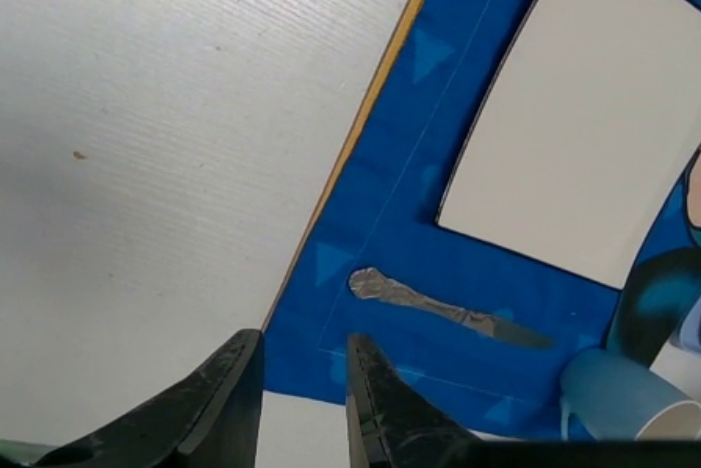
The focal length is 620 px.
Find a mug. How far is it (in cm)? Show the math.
Pixel: (623, 403)
Endpoints: (562, 394), (683, 394)
Size in pixels = 683 - 562 = 121 px
True size ≈ 10.1 cm
Distance from the camera = focal length * true size / size in pixels = 620 * 10.1 / 121 = 51.8 cm
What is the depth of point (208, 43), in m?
0.353
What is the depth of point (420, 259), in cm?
46.8
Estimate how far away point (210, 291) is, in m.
0.424
